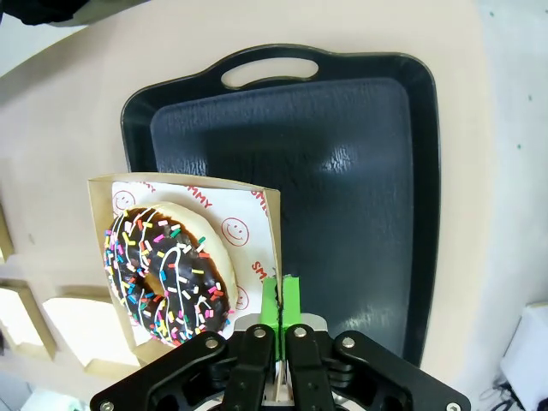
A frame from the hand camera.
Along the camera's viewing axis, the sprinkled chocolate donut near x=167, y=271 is 14.3cm out.
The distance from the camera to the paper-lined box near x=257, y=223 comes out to 14.6cm.
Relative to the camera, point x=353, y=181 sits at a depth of 28.6cm.
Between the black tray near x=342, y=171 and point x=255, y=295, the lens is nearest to point x=255, y=295.
